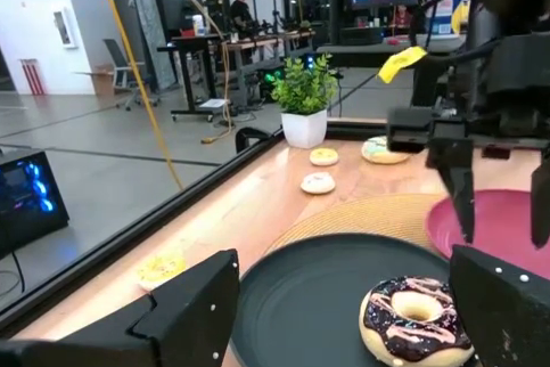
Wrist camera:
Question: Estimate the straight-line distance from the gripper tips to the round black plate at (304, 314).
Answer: 0.210 m

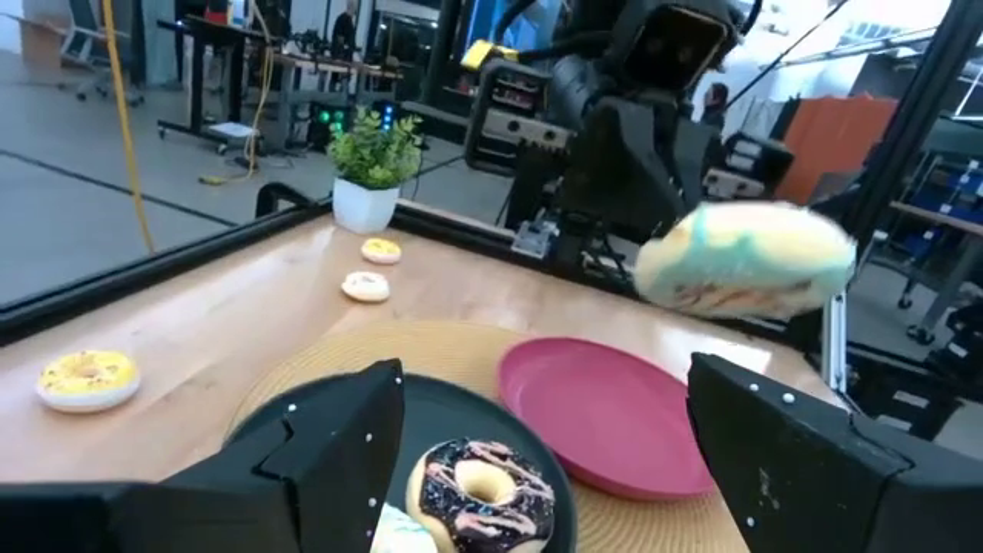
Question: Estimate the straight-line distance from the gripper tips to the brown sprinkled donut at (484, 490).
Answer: 0.193 m

